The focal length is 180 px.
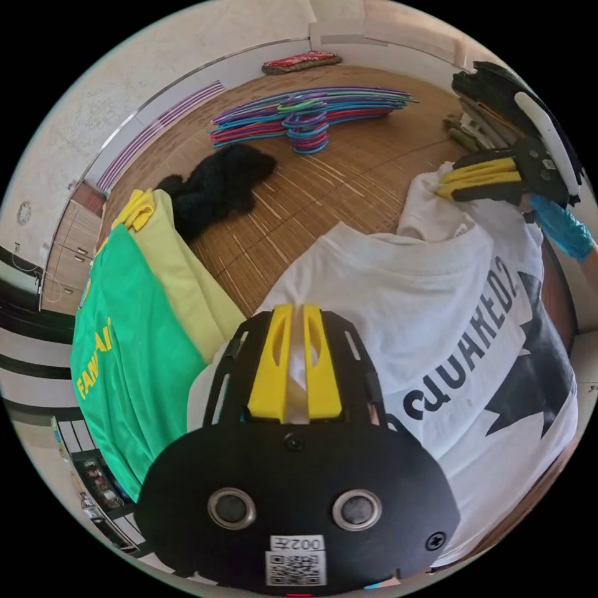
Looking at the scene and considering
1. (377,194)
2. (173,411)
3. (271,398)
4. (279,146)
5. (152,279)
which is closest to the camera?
(271,398)

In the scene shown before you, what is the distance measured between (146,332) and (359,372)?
24.8 cm

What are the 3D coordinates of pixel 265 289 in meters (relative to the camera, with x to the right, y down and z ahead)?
(-0.054, -0.019, 0.247)

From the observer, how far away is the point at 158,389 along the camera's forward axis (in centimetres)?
15.6

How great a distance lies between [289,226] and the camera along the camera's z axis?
26.3cm

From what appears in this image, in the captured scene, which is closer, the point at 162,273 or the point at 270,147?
the point at 162,273

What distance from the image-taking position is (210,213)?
0.270m

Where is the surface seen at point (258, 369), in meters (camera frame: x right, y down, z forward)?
(-0.020, 0.030, 0.075)

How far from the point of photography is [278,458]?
0.041 m

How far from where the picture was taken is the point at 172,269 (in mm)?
213

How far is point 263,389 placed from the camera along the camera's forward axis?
67 millimetres

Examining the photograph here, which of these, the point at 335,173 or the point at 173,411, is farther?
the point at 335,173

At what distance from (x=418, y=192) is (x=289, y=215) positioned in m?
0.225

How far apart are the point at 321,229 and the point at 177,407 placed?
0.308 m

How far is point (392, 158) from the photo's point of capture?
0.870ft

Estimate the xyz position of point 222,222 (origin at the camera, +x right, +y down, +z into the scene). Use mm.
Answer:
(-154, -154, 295)

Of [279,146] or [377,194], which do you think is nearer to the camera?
[377,194]

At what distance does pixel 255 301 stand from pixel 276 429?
0.212 meters

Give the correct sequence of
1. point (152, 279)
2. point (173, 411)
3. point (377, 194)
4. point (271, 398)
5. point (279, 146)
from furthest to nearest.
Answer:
point (279, 146)
point (377, 194)
point (152, 279)
point (173, 411)
point (271, 398)

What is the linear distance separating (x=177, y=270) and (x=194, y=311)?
71 mm

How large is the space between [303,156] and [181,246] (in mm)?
309

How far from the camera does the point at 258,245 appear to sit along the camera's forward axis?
26.6 cm

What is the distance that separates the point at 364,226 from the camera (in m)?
0.238
